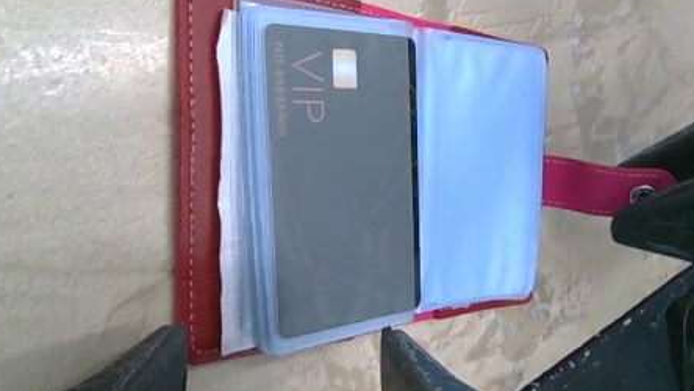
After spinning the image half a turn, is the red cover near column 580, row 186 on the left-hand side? yes
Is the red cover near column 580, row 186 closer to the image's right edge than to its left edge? yes
